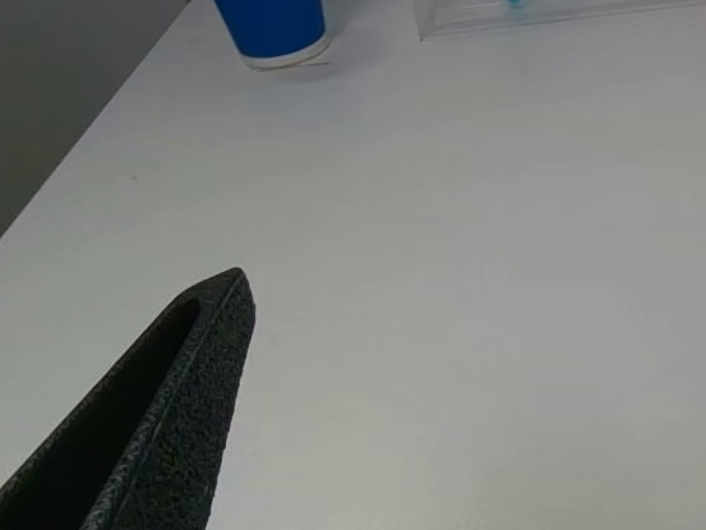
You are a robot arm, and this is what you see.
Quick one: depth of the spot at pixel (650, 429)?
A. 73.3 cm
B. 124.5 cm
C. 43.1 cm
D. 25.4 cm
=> D
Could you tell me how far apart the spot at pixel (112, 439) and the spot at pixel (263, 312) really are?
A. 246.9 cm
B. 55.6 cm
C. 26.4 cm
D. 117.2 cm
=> C
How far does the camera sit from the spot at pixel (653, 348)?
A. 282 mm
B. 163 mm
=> A
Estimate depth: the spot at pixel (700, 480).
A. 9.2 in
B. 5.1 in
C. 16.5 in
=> A
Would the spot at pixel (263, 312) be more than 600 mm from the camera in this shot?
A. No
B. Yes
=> A
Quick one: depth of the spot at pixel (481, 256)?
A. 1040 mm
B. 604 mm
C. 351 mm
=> C
